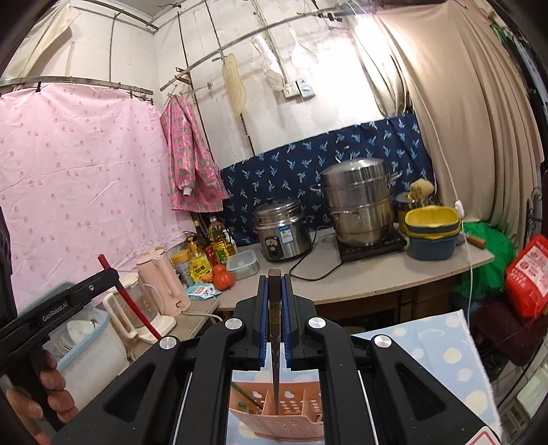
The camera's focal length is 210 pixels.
The spot at pixel (173, 265) has a depth from the camera of 96.3 cm.
The segment joining the spot at pixel (301, 346) and the spot at pixel (331, 230) has a length of 117.8 cm.
From where the picture was taken, the spot at pixel (172, 187) is about 104.6 cm away.
In this image, the spot at pixel (331, 230) is behind the spot at pixel (299, 209) by roughly 22.0 cm.
Along the camera's viewing axis, the spot at pixel (439, 204) is 84.7 cm out.
The estimated distance from the spot at pixel (231, 264) to the spot at pixel (299, 209) is 41.1 cm.
Looking at the spot at pixel (301, 346) and the spot at pixel (231, 264), the one further back is the spot at pixel (231, 264).
